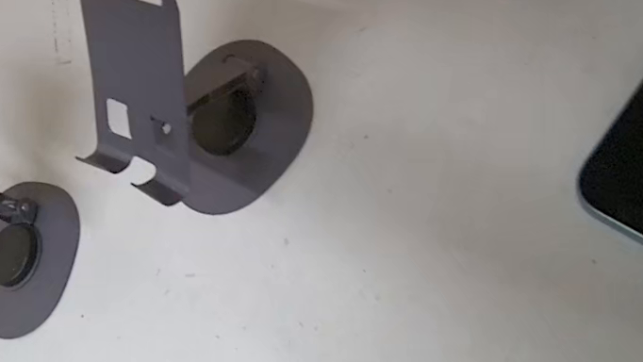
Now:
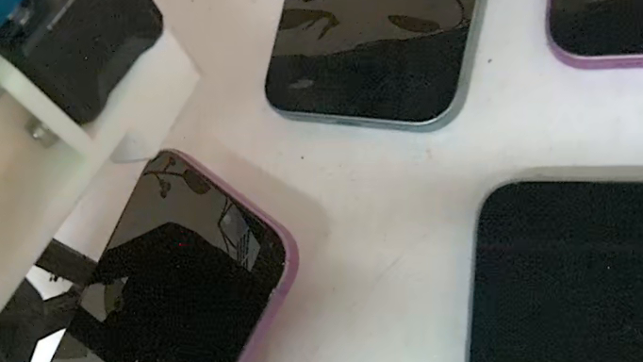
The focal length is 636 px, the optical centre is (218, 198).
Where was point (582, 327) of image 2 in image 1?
out of view
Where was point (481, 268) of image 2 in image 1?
out of view
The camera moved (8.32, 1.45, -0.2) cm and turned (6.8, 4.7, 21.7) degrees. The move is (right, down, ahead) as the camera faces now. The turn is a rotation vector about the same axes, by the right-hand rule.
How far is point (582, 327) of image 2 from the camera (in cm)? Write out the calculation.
In image 1: out of view, so can't triangulate
Estimated depth ≈ 16.3 cm
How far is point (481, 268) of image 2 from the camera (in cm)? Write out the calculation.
In image 1: out of view, so can't triangulate
Estimated depth ≈ 17.9 cm
